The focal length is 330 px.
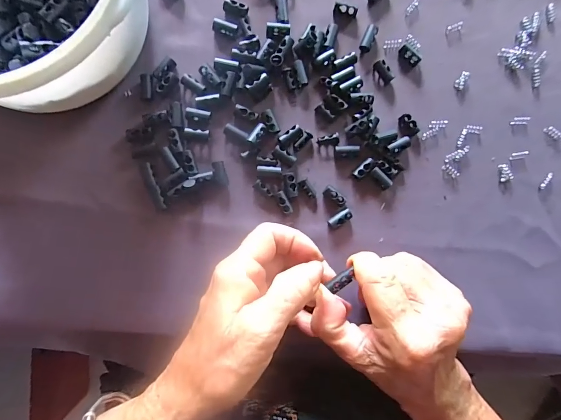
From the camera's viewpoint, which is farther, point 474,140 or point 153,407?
point 474,140

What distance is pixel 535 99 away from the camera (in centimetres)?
26.9

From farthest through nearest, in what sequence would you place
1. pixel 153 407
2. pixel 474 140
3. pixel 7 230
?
pixel 474 140 → pixel 7 230 → pixel 153 407

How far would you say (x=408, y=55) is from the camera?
0.847 ft

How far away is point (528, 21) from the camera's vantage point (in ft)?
0.87

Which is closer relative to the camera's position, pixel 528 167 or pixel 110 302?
pixel 110 302

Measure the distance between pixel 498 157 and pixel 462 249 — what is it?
0.254 feet

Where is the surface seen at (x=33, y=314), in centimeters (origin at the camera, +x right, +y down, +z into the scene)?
(-17.6, 7.5, 23.6)

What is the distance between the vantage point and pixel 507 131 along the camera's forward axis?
0.27 metres

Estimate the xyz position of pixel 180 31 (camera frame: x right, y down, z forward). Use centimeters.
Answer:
(-7.5, -13.5, 24.6)

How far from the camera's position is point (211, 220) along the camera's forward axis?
0.25m

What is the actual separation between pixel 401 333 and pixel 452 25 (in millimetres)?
235

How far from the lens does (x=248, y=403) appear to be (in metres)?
0.27

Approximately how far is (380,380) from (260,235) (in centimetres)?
11.7

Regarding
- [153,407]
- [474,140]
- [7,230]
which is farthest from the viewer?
[474,140]

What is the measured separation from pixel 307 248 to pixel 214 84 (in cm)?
13.7

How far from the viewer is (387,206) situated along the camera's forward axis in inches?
10.21

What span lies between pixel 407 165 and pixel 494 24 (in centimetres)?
13.2

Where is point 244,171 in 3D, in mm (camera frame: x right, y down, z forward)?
(-27, -29, 250)

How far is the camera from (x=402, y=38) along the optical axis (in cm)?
25.7

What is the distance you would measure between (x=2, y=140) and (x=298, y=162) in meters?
0.21

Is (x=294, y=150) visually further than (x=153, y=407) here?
Yes

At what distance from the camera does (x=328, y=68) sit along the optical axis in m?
0.26
